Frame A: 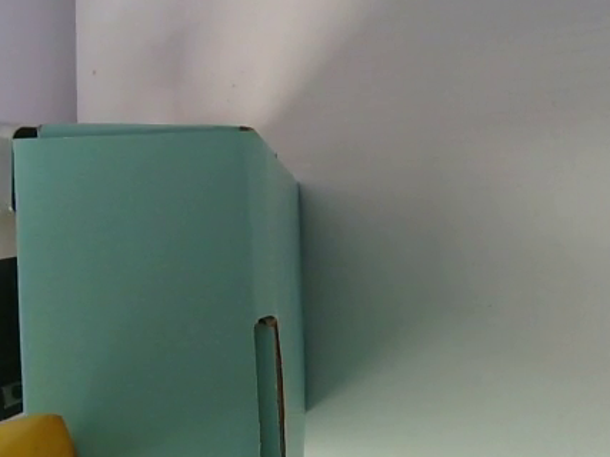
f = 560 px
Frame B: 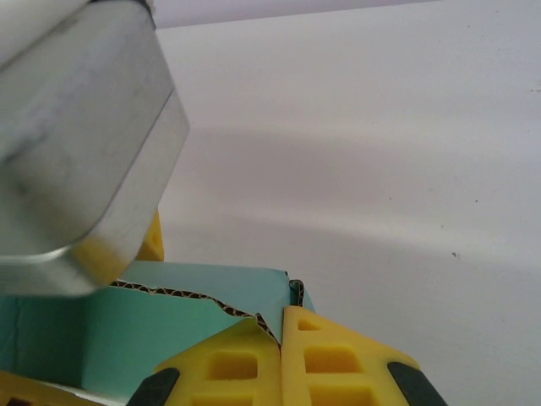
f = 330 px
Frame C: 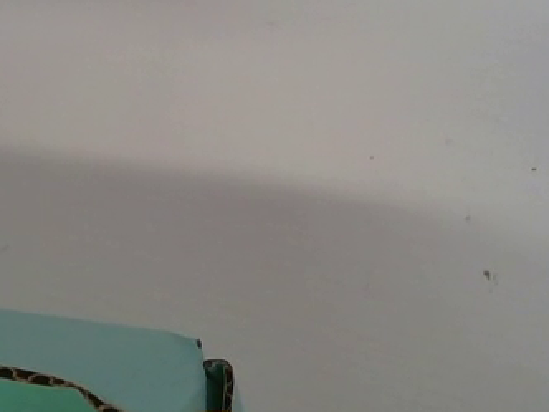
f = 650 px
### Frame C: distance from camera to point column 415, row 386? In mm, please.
202

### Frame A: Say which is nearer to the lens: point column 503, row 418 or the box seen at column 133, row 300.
box seen at column 133, row 300

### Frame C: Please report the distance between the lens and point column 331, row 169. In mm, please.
239

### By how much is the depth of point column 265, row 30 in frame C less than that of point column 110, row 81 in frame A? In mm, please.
215

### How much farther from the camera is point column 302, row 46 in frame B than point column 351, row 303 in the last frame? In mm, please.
183

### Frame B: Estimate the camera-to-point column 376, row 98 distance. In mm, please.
306

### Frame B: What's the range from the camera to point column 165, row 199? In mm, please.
298

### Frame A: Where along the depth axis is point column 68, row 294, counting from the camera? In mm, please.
98

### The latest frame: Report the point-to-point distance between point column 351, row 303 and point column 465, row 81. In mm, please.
99

